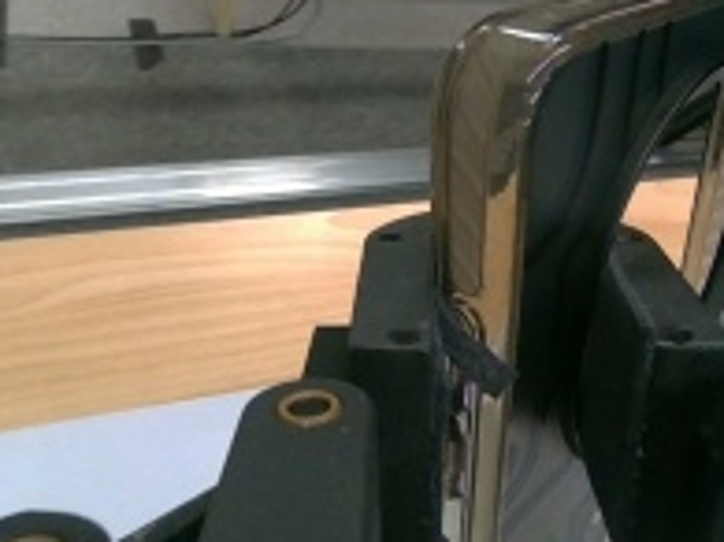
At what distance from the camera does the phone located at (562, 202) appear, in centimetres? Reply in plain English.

The distance between the lens and the phone located at (562, 202) is 8.2 centimetres.

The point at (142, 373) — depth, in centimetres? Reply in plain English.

The estimated depth of the point at (142, 373) from the camera is 31.5 centimetres.

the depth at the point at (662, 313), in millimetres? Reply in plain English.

The depth of the point at (662, 313) is 80 millimetres.

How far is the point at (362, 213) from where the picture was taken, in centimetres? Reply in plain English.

Looking through the camera, the point at (362, 213) is about 39.3 centimetres away.

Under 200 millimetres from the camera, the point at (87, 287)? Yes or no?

No

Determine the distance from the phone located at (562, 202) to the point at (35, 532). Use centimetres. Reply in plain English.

The Euclidean distance from the phone located at (562, 202) to the point at (35, 532) measures 5.6 centimetres.

